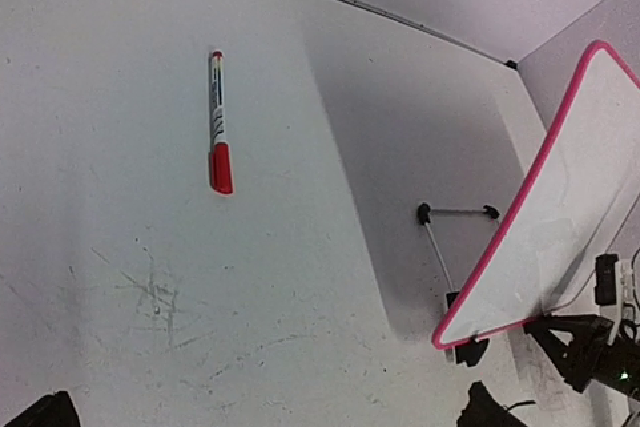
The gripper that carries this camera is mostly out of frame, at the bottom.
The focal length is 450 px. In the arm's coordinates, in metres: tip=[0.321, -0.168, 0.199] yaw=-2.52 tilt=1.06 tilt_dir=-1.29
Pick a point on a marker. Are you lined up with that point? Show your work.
Marker: pixel (217, 123)
Going straight down, the gripper lands at: (107, 417)
Gap right in the image ≈ 0.056 m
Gap up in the image ≈ 0.231 m
Image right, in the arm's axes = (cos(yaw), sin(yaw)) = (cos(-2.52), sin(-2.52)) = (-0.813, -0.582)
Image up, in the arm's axes = (-sin(yaw), cos(yaw)) = (0.582, -0.813)
Move = gap right * image right + gap up * image up = 0.056 * (-0.813, -0.582) + 0.231 * (0.582, -0.813) = (0.089, -0.220) m
New position = tip + move = (0.321, -0.168) + (0.089, -0.220) = (0.410, -0.388) m
Distance to move = sqrt(0.089^2 + (-0.220)^2) = 0.237 m
Lined up (within 0.02 m)? 0.237 >= 0.02, so no
